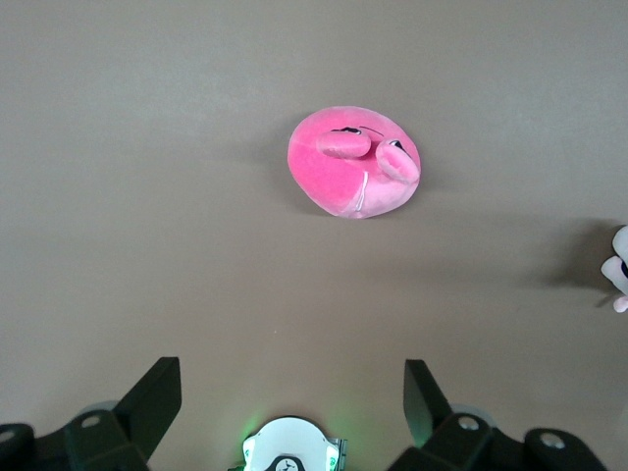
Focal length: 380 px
Q: how far apart the puppy plush at x=613, y=269 and the pink toy at x=354, y=161
A: 0.465 m
Q: To pick up the pink toy at x=354, y=161, how wide is it across?
A: 0.173 m
Q: Which of the pink toy at x=354, y=161 and the puppy plush at x=613, y=269 is at the front, depth-wise?
A: the pink toy
